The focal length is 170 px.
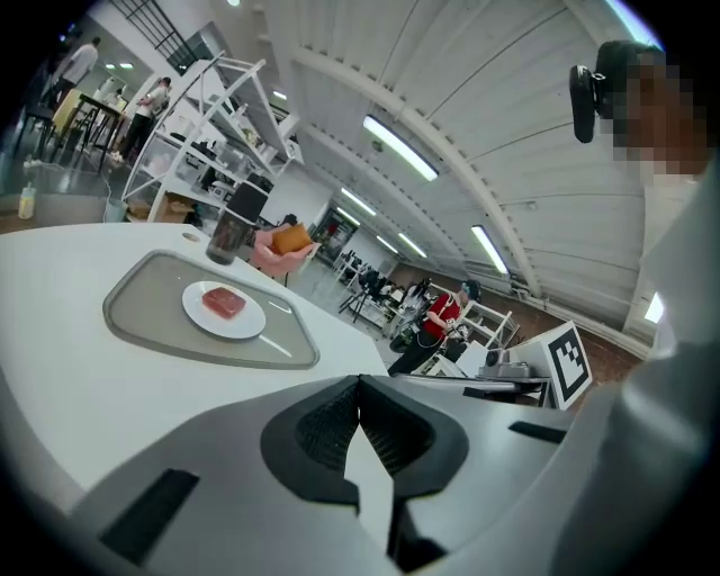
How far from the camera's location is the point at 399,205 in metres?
4.114

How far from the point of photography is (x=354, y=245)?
496.4 cm

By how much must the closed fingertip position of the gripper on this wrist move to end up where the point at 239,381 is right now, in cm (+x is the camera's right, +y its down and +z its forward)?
(-16.6, 7.0, 7.4)

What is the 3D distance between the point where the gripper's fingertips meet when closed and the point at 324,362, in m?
0.272

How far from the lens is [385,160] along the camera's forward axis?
9.389 feet

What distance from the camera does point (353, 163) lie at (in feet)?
10.807

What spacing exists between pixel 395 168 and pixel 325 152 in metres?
2.048

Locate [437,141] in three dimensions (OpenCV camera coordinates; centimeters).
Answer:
(96.4, -181.7, 158.8)

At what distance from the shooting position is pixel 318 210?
516.0 cm

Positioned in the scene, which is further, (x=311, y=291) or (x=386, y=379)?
(x=311, y=291)

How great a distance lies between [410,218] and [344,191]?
2036mm

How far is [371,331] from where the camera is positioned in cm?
353.3

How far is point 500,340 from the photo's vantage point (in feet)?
9.046

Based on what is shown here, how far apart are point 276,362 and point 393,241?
5.126 meters

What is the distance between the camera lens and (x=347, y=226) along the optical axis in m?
4.835

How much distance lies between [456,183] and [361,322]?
10.342ft

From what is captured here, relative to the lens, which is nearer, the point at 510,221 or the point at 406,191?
the point at 510,221

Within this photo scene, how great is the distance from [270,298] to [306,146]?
17.234 ft

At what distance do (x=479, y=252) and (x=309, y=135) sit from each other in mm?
4870

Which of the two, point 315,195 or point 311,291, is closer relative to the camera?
point 311,291

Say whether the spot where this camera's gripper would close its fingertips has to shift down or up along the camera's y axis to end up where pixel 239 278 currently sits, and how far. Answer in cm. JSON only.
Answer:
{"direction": "up", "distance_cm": 8.2}

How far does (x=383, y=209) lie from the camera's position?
4.712 metres

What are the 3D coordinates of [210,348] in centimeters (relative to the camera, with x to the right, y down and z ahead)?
(-20.6, 8.3, 18.8)

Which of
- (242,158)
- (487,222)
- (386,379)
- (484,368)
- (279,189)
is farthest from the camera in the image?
(279,189)

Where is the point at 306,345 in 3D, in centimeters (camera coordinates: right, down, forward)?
(-11.1, 12.3, 35.0)

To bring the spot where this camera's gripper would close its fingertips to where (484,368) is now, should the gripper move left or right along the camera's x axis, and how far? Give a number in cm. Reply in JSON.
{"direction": "right", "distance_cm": 13.7}

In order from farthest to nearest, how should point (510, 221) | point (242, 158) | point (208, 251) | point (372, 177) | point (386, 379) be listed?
point (372, 177)
point (510, 221)
point (242, 158)
point (208, 251)
point (386, 379)
